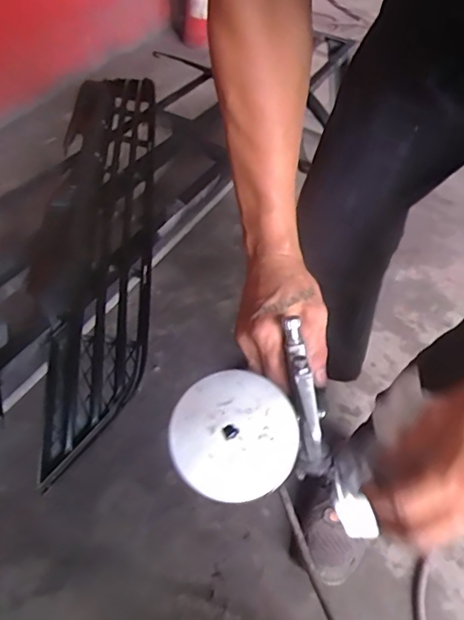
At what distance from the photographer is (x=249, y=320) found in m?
0.413

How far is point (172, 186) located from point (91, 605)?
28.05 inches

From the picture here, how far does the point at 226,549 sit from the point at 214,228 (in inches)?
30.61

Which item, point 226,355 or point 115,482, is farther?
point 226,355

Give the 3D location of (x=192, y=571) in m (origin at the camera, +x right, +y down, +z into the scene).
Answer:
(-0.065, 0.434, 0.776)

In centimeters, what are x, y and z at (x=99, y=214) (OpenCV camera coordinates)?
(-20.9, -15.0, 75.5)

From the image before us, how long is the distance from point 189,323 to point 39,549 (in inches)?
21.46

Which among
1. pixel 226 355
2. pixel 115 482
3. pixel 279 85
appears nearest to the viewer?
pixel 279 85

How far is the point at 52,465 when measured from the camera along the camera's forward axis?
55.6cm

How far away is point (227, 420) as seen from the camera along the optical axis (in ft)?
0.951

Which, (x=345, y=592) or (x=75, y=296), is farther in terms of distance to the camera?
(x=345, y=592)

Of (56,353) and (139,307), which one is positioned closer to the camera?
(56,353)

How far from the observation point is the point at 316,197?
1.975 feet

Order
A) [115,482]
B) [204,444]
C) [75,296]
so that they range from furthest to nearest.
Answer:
1. [115,482]
2. [75,296]
3. [204,444]

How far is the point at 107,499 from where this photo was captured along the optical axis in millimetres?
840

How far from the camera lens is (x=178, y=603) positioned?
745 mm

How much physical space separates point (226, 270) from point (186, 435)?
99.4 centimetres

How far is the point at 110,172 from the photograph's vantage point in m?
0.831

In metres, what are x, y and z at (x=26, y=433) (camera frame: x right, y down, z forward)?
(-0.375, 0.224, 0.854)

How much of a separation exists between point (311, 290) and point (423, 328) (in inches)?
33.42

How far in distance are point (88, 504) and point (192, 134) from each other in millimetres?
771

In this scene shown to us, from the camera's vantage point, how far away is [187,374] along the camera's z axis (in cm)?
102.6

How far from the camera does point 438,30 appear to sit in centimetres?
47.3
